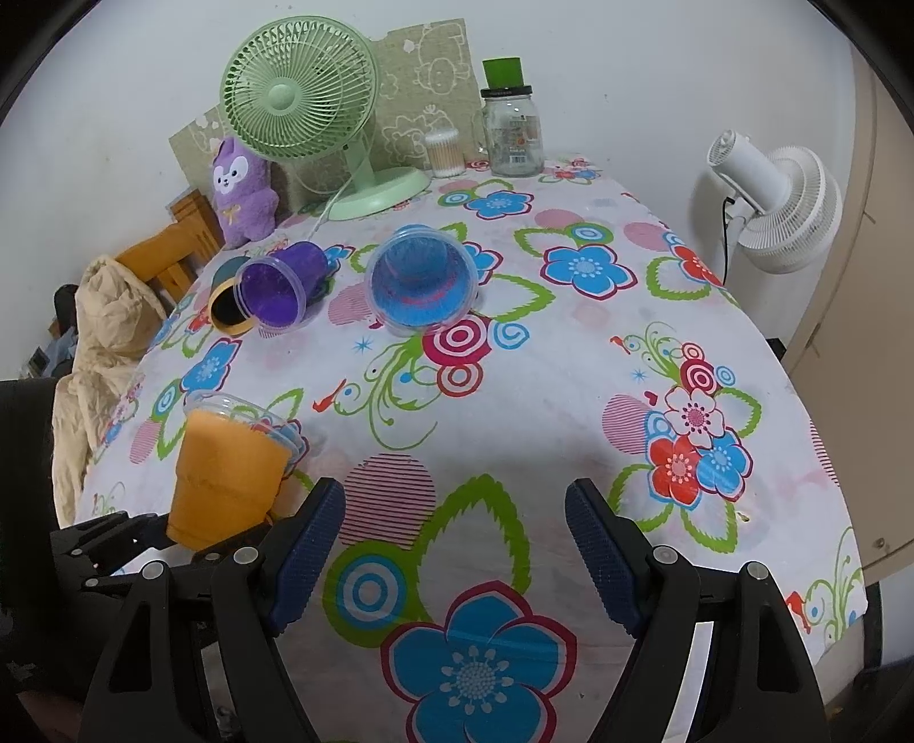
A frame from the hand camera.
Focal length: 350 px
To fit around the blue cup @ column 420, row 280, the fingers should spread 8 centimeters.
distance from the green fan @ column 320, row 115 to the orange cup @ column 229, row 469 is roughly 40 centimeters
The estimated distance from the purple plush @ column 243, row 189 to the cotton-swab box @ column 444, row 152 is 34 centimeters.
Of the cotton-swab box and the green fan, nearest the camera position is the green fan.
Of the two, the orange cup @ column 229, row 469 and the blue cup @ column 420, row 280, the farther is the blue cup.
